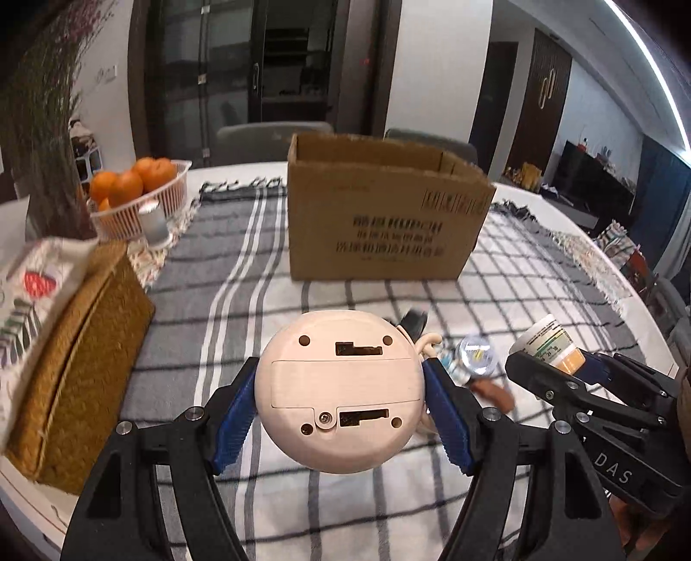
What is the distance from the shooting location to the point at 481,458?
57 millimetres

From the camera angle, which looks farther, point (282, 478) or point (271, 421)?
point (282, 478)

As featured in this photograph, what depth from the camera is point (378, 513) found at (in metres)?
0.150

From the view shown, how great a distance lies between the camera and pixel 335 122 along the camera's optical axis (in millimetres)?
1463

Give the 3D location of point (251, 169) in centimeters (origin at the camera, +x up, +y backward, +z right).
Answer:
(32.7, -61.7, -24.1)

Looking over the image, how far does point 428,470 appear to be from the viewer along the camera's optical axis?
178 millimetres

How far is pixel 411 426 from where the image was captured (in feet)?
0.293

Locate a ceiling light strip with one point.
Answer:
[648, 56]

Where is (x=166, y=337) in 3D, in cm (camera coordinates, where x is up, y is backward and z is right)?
(-4.9, -24.4, -19.4)

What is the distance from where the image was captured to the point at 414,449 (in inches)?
7.55

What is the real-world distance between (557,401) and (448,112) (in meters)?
1.729

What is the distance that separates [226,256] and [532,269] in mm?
522

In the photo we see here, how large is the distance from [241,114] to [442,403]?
1.704 metres

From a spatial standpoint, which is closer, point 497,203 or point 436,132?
point 497,203

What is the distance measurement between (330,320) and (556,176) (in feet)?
12.089

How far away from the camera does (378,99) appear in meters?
1.189

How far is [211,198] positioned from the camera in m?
0.478

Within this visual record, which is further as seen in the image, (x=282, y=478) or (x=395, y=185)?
(x=395, y=185)
